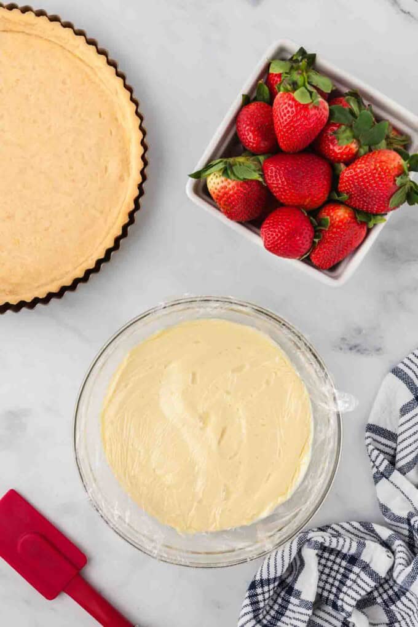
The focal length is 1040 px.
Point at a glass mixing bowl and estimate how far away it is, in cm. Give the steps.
Position in the image: (233, 537)
Endpoints: (111, 526), (315, 351)
Span in pixels = √((315 − 111)² + (526 − 351)²) = 269 px
True span ≈ 20.9 cm
Depth = focal length × true span ÷ span in pixels = 1040 × 20.9 ÷ 269 = 80.8 cm
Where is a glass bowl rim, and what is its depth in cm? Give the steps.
Position in the image: (257, 311)
Endpoints: (210, 567), (212, 295)
Span in pixels = √((212 − 210)² + (567 − 295)²) = 272 px
True span ≈ 20.9 cm
Depth = focal length × true span ÷ span in pixels = 1040 × 20.9 ÷ 272 = 79.9 cm
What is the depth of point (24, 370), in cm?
83.5
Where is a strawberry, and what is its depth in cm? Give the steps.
Position in the image: (236, 186)
Endpoints: (213, 161), (261, 212)
Span in pixels = √((261 − 213)² + (212 − 161)²) = 70 px
True span ≈ 4.9 cm
Depth = focal length × true span ÷ span in pixels = 1040 × 4.9 ÷ 70 = 72.8 cm
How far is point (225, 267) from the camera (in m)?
0.825
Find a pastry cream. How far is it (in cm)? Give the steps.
Position in the image: (206, 426)
Endpoints: (177, 324), (236, 526)
Span in pixels = √((236 − 177)² + (526 − 324)²) = 210 px
True span ≈ 16.0 cm
Depth = focal length × true span ÷ span in pixels = 1040 × 16.0 ÷ 210 = 79.2 cm
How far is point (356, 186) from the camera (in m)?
0.701
